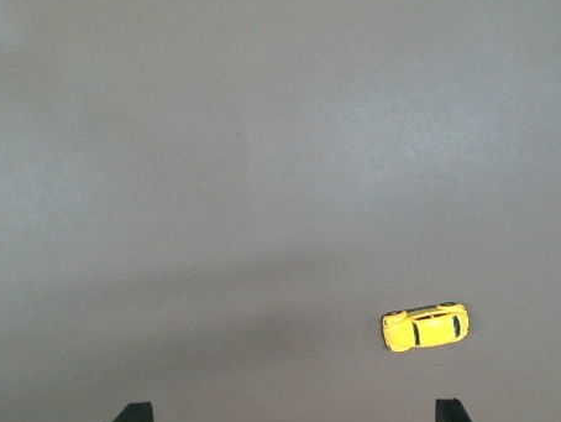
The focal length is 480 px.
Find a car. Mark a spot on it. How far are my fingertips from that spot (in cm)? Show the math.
Where the fingertips would meet: pixel (296, 407), depth: about 16.4 cm
Car: pixel (430, 324), depth: about 57.2 cm
Forward = object depth - fingertip depth = 57.2 - 16.4 = 40.8 cm
Right of the fingertips: about 13.4 cm
Down from the fingertips: about 4.9 cm
Straight-line distance = sqrt(forward^2 + right^2 + down^2) = sqrt(40.8^2 + 13.4^2 + 4.9^2) = 43.2 cm
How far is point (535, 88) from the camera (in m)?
0.576
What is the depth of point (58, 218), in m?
0.609
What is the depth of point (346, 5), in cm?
57.4
